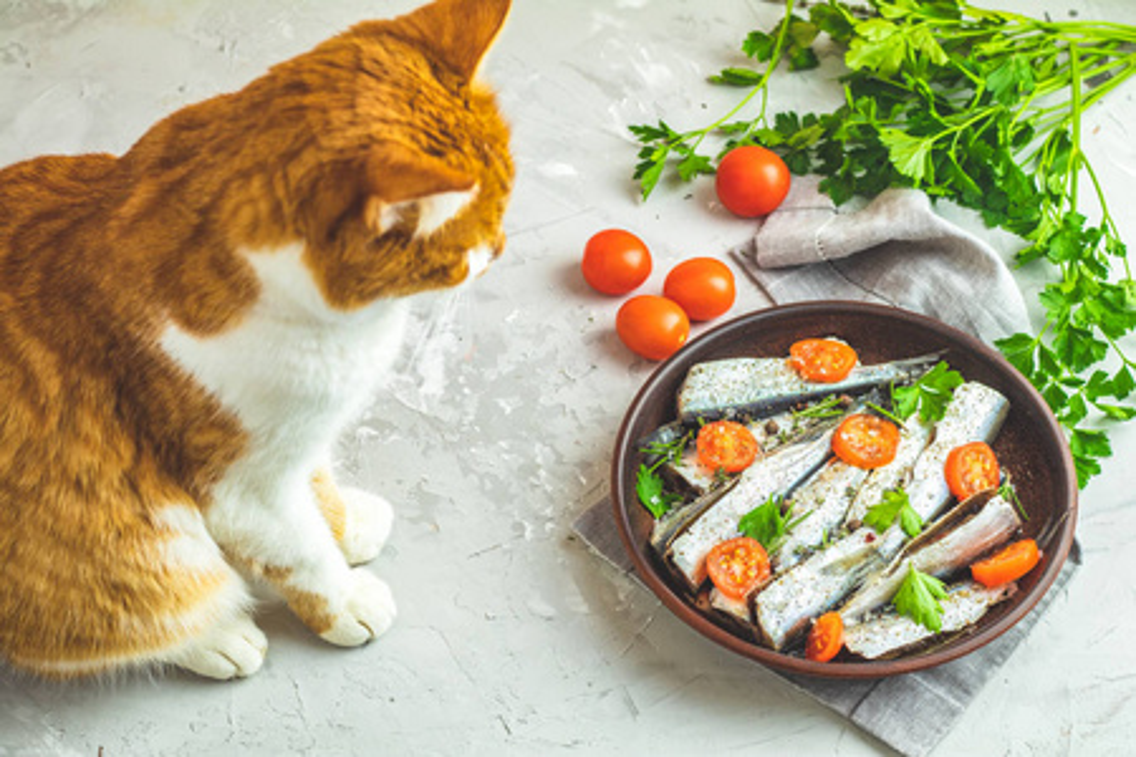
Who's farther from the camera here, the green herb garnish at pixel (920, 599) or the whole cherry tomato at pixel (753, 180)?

That's the whole cherry tomato.

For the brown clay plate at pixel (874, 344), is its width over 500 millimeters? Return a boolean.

False

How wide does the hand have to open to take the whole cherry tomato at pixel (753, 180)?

Around 39 millimeters, I'd say.

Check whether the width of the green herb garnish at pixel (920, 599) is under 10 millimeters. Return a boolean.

False

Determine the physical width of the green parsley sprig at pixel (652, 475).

Something like 24 millimeters.

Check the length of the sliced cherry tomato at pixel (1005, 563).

31 millimeters, roughly.

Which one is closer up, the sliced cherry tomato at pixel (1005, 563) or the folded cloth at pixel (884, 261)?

The sliced cherry tomato is closer.

